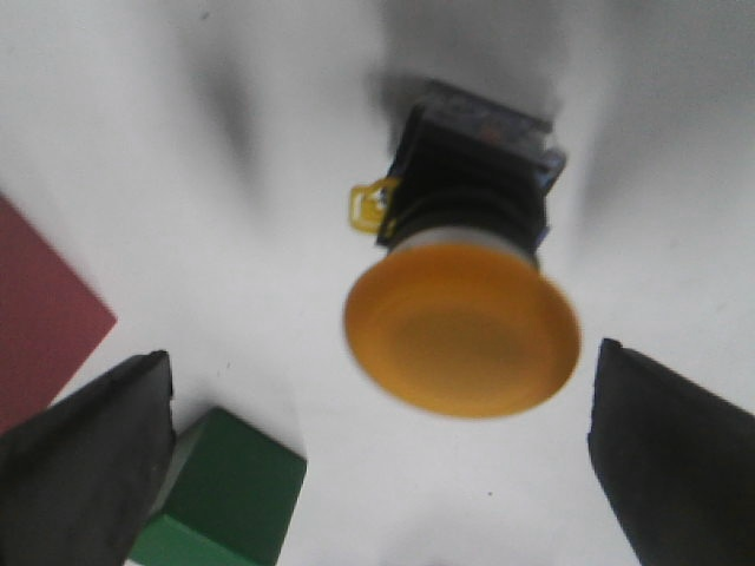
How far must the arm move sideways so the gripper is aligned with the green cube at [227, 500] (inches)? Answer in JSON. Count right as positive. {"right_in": -2.1}
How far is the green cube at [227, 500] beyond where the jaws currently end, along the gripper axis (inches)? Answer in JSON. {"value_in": 2.8}
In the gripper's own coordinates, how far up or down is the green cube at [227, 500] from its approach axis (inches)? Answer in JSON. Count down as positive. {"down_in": 3.3}
